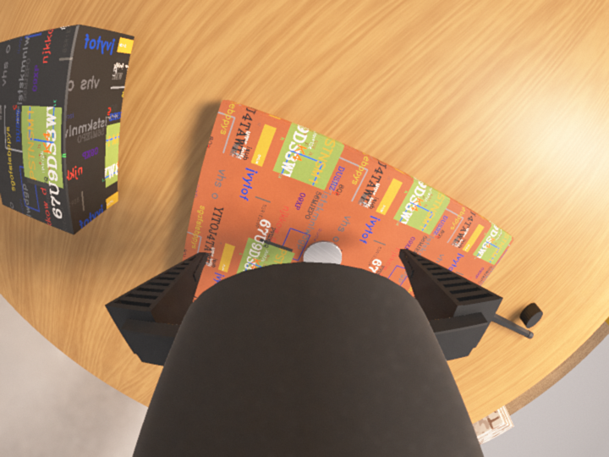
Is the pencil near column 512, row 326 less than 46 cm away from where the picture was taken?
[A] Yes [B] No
A
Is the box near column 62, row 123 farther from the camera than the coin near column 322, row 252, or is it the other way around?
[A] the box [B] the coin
B
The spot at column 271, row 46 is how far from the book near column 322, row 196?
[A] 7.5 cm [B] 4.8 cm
A
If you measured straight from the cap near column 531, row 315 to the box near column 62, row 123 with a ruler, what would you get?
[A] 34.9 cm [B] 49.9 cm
A
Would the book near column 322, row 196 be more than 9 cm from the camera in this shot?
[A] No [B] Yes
B
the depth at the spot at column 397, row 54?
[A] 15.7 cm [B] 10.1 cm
B
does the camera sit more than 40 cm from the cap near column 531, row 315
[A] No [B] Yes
A
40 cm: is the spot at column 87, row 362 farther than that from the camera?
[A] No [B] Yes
A
